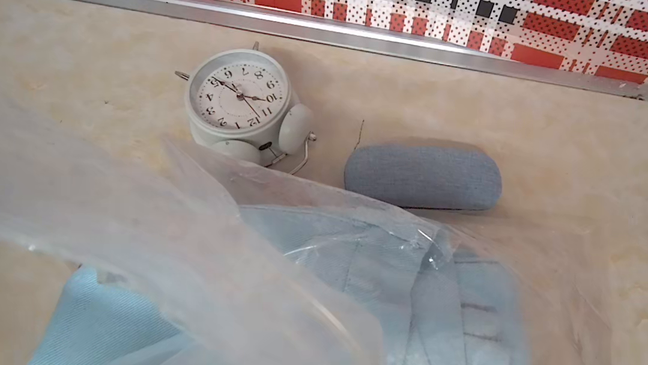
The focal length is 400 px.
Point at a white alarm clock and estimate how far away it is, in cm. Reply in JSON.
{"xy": [239, 98], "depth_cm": 42.1}
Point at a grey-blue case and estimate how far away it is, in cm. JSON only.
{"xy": [419, 176], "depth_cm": 41.3}
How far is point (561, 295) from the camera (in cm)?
40.4
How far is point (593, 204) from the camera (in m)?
0.46
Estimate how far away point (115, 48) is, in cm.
49.6
